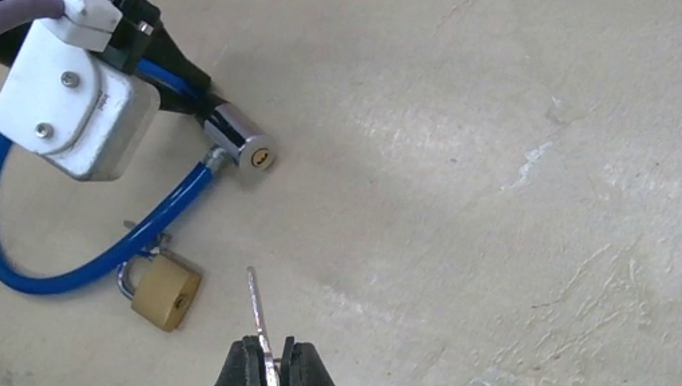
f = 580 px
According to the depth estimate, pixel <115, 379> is 32 centimetres from the camera.
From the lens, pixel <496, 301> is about 26 centimetres away.
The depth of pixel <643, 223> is 25 centimetres.
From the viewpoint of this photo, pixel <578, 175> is 27 centimetres away.
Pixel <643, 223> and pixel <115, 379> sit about 28 centimetres from each other.
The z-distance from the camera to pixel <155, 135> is 37 centimetres.
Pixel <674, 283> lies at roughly 24 centimetres from the camera.
